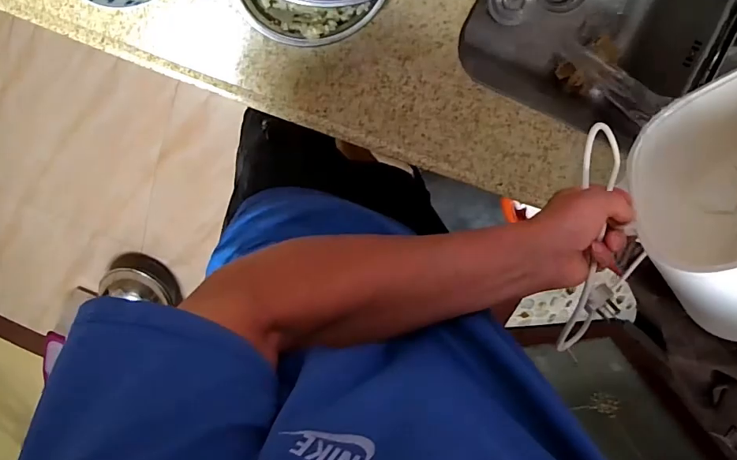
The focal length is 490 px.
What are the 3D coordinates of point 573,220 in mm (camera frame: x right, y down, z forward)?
(156, -5, 350)

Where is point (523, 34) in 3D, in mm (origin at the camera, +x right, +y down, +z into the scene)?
(235, -302, 685)

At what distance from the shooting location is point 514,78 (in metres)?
0.72

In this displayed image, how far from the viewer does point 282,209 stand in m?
0.52

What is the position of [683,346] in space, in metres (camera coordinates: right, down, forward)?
(0.559, 0.238, 0.746)

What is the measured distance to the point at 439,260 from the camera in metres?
0.33

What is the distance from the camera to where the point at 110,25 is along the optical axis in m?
0.43

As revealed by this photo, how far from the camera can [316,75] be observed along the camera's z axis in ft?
1.61

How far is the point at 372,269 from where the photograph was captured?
32.5 centimetres

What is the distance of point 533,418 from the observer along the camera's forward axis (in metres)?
0.29

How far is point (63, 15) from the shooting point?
1.388ft

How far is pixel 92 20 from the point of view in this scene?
16.90 inches
